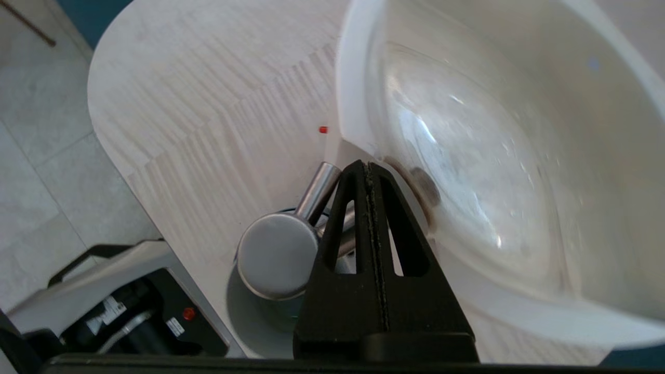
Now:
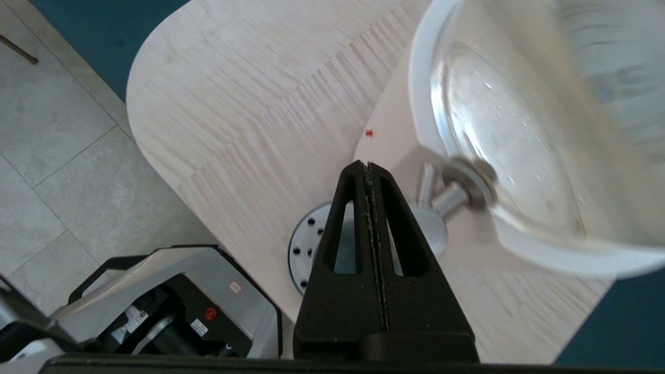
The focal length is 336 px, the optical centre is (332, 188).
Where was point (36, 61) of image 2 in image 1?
[54, 44]
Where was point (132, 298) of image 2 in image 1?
[111, 289]
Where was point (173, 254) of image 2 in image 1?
[159, 247]
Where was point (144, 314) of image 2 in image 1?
[122, 306]
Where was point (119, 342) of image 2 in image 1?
[94, 332]
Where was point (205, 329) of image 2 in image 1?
[182, 329]
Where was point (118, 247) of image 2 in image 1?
[109, 235]
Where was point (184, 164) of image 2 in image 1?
[140, 152]
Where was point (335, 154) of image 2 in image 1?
[308, 154]
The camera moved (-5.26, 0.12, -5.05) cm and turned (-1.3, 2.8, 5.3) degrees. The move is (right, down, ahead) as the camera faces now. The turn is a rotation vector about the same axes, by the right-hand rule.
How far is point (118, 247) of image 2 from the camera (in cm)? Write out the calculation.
Match in image 1: (109, 235)
Lens distortion: small
Without the rotation = (109, 235) rotated by (1.3, -2.8, -5.3) degrees = (91, 251)
Disparity in x = 91 − 118 = -27 px
Pixels from centre = 91 − 332 = -241 px
Depth = (focal length × move right − pixels from centre × move ahead) / disparity = (336 × (-5.26) − (-241) × (-5.05)) / (-27) = (-1767.36 − 1217.05) / (-27) = -2984.41 / (-27) = 110.5 cm
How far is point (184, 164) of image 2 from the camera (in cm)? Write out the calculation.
Match in image 1: (140, 152)
Lens distortion: small
Without the rotation = (140, 152) rotated by (1.3, -2.8, -5.3) degrees = (114, 162)
Disparity in x = 114 − 184 = -70 px
Pixels from centre = 114 − 332 = -218 px
Depth = (focal length × move right − pixels from centre × move ahead) / disparity = (336 × (-5.26) − (-218) × (-5.05)) / (-70) = (-1767.36 − 1100.9) / (-70) = -2868.26 / (-70) = 41.0 cm
